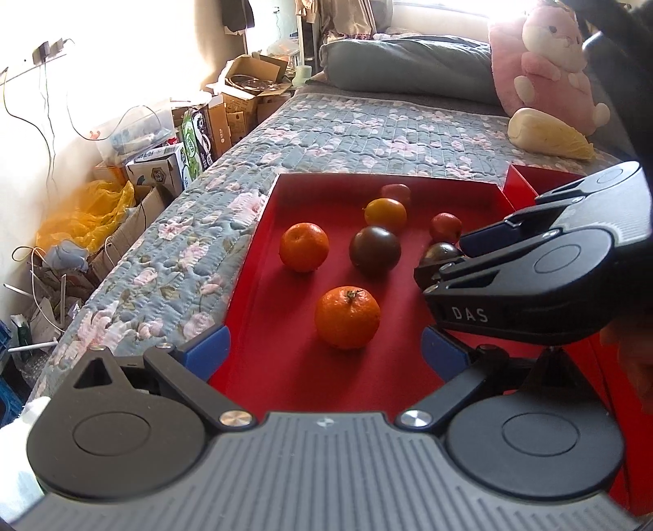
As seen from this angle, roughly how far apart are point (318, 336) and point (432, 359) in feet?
0.299

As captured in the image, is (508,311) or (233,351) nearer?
(508,311)

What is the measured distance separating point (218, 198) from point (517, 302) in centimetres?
32.4

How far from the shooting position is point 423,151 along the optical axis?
0.420 metres

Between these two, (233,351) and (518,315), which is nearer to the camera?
(518,315)

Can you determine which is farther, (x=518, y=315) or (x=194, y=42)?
(x=194, y=42)

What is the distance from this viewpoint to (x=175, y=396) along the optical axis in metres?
0.071

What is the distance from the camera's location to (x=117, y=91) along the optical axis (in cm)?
95.0

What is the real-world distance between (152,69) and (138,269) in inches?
57.45

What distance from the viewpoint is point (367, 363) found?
0.184 metres

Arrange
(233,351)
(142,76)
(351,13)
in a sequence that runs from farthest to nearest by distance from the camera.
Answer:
(351,13)
(142,76)
(233,351)

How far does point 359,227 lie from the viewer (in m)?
0.283

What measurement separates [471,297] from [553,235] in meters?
0.044

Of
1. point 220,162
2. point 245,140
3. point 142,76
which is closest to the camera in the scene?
point 220,162

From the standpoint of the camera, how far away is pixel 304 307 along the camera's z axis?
0.217m

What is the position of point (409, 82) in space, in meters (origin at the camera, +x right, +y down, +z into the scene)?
(0.205, -0.434, 0.654)

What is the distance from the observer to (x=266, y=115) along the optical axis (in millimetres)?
1781

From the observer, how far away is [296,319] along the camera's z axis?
20.9 centimetres

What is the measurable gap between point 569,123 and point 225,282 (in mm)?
759

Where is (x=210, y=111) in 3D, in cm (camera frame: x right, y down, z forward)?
(-60.0, -74.9, 136.5)

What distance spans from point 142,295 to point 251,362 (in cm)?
11.9

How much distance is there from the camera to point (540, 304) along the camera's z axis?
74 millimetres

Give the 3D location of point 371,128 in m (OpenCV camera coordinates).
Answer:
(0.076, -0.220, 0.488)
